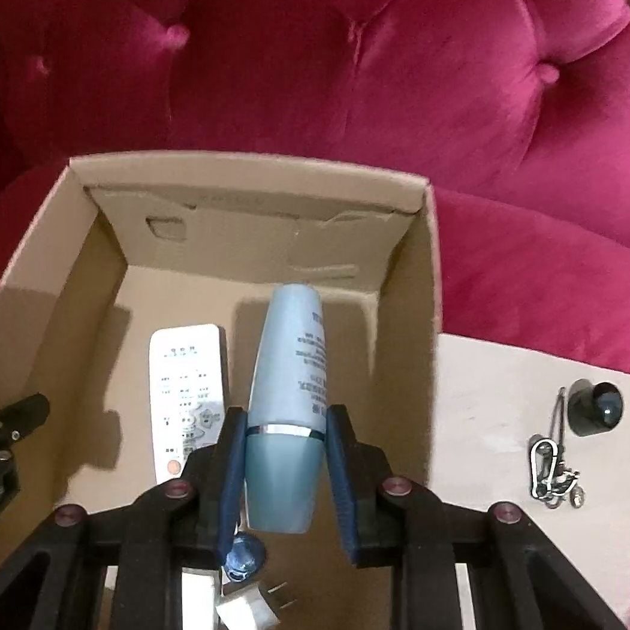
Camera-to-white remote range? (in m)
0.216 meters
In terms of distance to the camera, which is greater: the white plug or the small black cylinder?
The small black cylinder
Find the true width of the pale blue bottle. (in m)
0.024 meters
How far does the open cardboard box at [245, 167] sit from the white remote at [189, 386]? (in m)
0.130 meters
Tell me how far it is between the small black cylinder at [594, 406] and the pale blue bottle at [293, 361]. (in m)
0.232 meters
